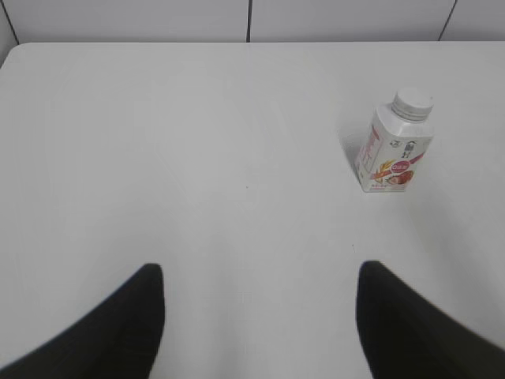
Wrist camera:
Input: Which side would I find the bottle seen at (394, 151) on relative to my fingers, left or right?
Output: right
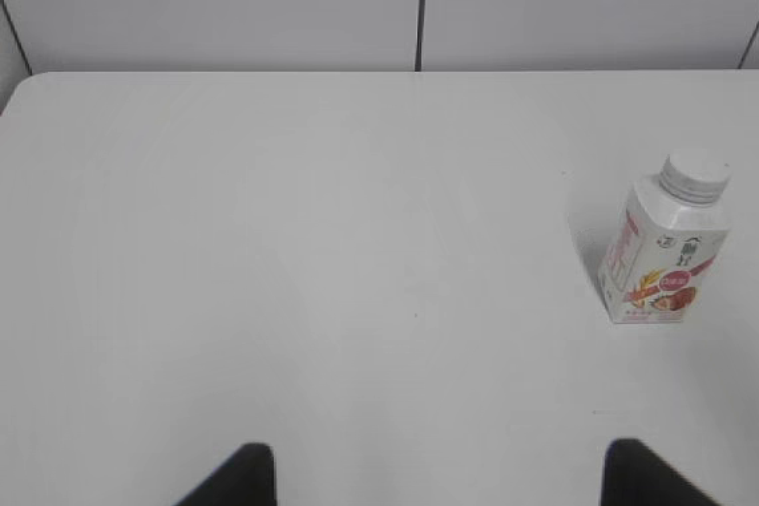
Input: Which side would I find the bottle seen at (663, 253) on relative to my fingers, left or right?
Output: right
